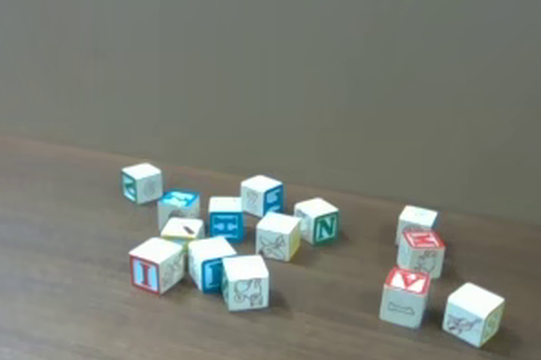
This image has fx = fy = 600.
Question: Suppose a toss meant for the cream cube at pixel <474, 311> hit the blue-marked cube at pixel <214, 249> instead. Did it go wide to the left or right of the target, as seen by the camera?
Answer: Left

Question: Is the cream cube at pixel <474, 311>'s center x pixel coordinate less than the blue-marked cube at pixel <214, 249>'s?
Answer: No

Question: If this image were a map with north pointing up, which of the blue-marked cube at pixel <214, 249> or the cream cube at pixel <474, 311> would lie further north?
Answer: The blue-marked cube

